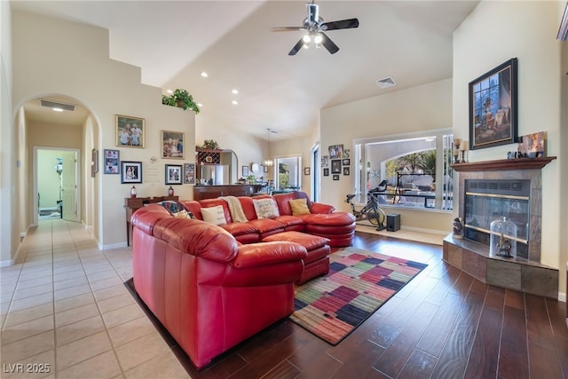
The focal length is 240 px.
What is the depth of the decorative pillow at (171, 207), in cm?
315.6
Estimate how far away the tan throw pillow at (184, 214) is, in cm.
305.1
